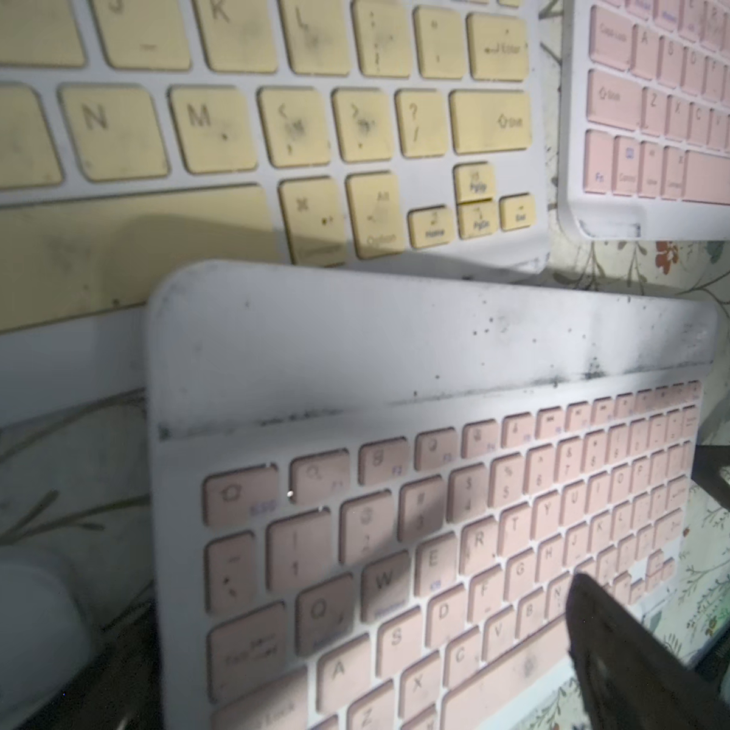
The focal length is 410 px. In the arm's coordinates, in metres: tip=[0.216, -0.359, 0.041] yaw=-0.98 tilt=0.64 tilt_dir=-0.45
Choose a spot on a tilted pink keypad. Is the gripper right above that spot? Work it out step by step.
Tilted pink keypad: pixel (431, 518)
Going straight down, the gripper lands at: (366, 578)
Gap right in the image ~ 0.020 m
Gap up in the image ~ 0.010 m
Image right, in the arm's axes = (cos(yaw), sin(yaw)) = (cos(-0.98), sin(-0.98)) = (0.557, -0.830)
Image up, in the arm's axes = (-sin(yaw), cos(yaw)) = (0.830, 0.557)
Move = gap right * image right + gap up * image up = 0.020 * (0.557, -0.830) + 0.010 * (0.830, 0.557) = (0.019, -0.011) m
New position = tip + move = (0.216, -0.359) + (0.019, -0.011) = (0.235, -0.370) m
Length of the move = sqrt(0.019**2 + (-0.011)**2) = 0.022 m
Lined up (within 0.02 m)? 0.022 >= 0.02, so no
